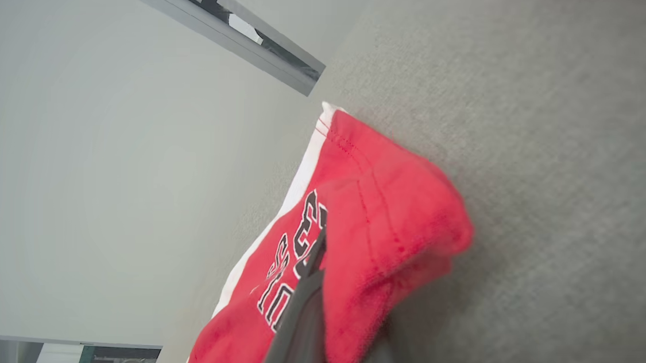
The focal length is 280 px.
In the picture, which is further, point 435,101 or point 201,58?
point 201,58

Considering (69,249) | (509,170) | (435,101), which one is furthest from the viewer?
(69,249)

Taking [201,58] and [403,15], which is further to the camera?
[201,58]

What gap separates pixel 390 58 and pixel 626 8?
4.46 inches

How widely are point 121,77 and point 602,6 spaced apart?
0.657 metres

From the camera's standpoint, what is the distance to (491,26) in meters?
0.113

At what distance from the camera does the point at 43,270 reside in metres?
0.708

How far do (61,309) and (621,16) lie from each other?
116.8 centimetres

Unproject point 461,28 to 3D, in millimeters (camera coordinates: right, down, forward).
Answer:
(62, -68, 128)

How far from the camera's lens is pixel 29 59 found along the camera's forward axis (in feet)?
1.631

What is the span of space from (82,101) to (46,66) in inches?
2.84

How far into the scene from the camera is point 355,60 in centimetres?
22.3

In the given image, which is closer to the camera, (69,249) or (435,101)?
(435,101)

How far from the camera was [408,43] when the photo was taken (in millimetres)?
163

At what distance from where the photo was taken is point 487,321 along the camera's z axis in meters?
0.077

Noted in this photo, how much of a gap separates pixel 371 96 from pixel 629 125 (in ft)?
0.423

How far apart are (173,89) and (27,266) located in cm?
60.8

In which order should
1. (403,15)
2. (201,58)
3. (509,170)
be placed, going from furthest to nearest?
(201,58) > (403,15) > (509,170)

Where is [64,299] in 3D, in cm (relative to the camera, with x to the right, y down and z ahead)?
(-72.1, 32.7, 76.9)

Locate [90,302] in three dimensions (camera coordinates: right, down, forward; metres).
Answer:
(-0.670, 0.348, 0.797)

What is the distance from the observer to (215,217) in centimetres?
73.5

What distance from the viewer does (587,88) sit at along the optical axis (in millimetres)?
76

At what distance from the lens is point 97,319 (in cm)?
83.9
